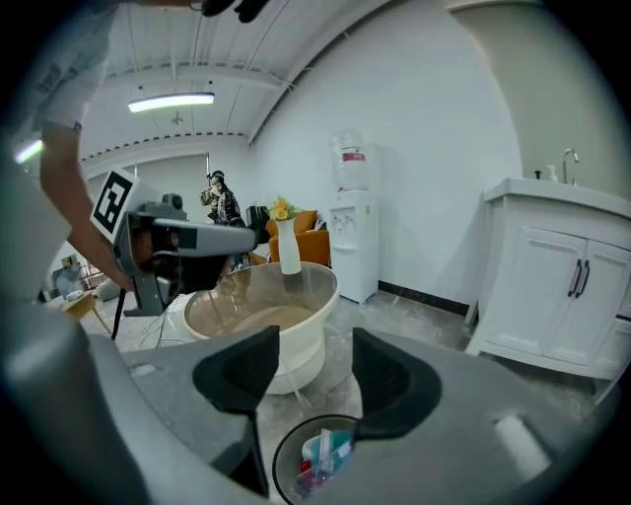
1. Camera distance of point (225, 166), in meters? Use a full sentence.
The range from the camera to point (225, 166) is 2.92 metres.
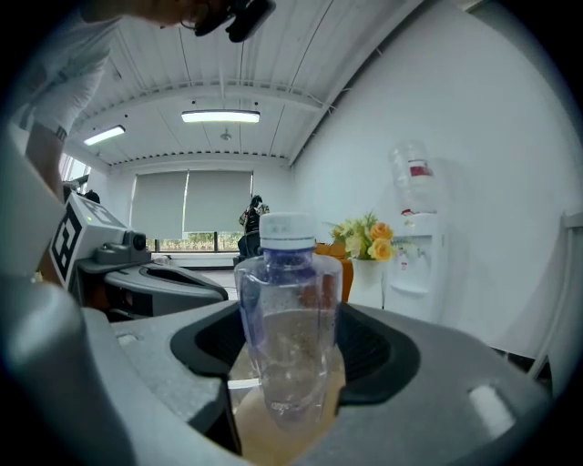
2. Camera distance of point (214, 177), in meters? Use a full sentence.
The range from the camera to point (214, 177) is 3.22 metres.
